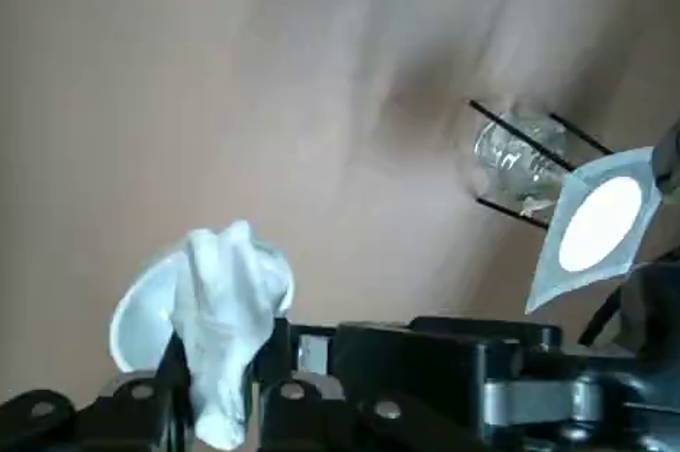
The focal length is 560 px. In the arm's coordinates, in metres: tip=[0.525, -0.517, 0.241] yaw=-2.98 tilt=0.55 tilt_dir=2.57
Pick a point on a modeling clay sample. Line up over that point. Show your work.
Modeling clay sample: pixel (222, 320)
Spot straight below the gripper: (97, 85)
Offset right in the image ≈ -0.007 m, ignoring height (the point only appears right of the landing spot because of the viewpoint)
Offset up in the image ≈ 0.022 m, ignoring height (the point only appears below the landing spot because of the viewpoint)
Image right, in the arm's axes = (cos(yaw), sin(yaw)) = (cos(-2.98), sin(-2.98)) = (-0.987, -0.161)
Image up, in the arm's axes = (-sin(yaw), cos(yaw)) = (0.161, -0.987)
Move = offset right × image right + offset up × image up = -0.007 × (-0.987, -0.161) + 0.022 × (0.161, -0.987) = (0.010, -0.021) m
Target = tip + move = (0.525, -0.517) + (0.010, -0.021) = (0.535, -0.538) m
Length of the move = √(0.010² + (-0.021)²) = 0.023 m
Already lined up (within 0.02 m)? 0.023 ≥ 0.02, so no
